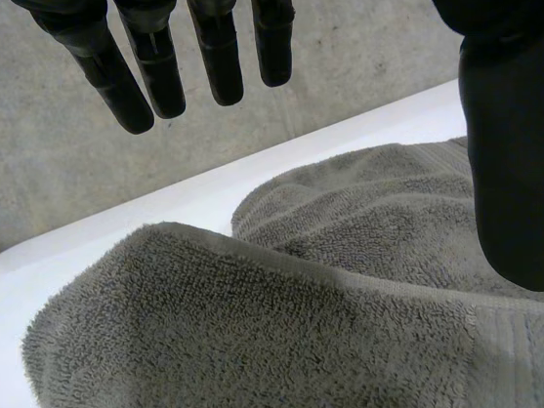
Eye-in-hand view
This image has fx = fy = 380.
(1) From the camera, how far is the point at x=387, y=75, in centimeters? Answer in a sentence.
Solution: The point at x=387, y=75 lies at roughly 76.5 centimeters from the camera.
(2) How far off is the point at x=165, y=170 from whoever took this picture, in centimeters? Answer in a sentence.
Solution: The depth of the point at x=165, y=170 is 69.7 centimeters.
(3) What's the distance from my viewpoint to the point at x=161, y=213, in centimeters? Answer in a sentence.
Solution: The estimated depth of the point at x=161, y=213 from the camera is 57.7 centimeters.
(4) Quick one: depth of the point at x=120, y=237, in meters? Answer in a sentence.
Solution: From where the picture was taken, the point at x=120, y=237 is about 0.531 meters away.
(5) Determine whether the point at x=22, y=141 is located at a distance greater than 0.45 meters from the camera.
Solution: Yes
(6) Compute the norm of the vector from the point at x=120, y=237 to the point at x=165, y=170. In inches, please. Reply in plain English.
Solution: Straight-line distance, the point at x=120, y=237 to the point at x=165, y=170: 7.8 inches.
